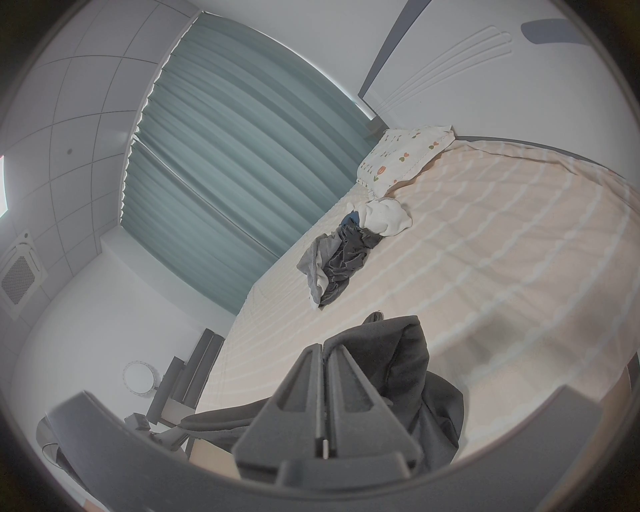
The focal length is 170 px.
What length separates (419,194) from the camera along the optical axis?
20.14 inches

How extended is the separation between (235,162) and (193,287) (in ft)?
7.30

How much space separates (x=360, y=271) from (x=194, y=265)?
266.1 centimetres

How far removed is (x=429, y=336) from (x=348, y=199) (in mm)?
1011

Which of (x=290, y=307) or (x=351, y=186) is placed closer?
(x=290, y=307)

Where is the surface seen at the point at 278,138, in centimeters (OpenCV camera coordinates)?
(-36.8, -106.8, 136.1)

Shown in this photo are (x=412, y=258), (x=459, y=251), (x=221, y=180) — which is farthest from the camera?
(x=221, y=180)

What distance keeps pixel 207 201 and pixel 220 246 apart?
2.008 feet

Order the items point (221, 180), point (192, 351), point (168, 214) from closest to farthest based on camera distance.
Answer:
1. point (221, 180)
2. point (168, 214)
3. point (192, 351)

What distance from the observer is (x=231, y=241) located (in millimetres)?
2000

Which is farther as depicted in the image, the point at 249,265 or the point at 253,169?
the point at 249,265

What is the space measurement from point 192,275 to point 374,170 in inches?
114.49

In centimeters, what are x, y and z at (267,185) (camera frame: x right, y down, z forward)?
(-51.0, -70.7, 160.9)

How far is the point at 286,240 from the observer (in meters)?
1.96

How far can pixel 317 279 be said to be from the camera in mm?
547

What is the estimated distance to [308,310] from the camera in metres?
0.62

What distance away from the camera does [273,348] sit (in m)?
0.63

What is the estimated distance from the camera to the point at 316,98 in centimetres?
116.0

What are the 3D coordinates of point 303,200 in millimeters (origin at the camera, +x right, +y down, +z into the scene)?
(-153, -556, 1689)

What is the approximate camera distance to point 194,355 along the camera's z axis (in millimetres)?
1992

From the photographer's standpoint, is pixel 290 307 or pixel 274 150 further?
pixel 274 150

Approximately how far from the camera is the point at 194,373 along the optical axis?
1.83 m

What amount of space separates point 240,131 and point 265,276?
1.43m
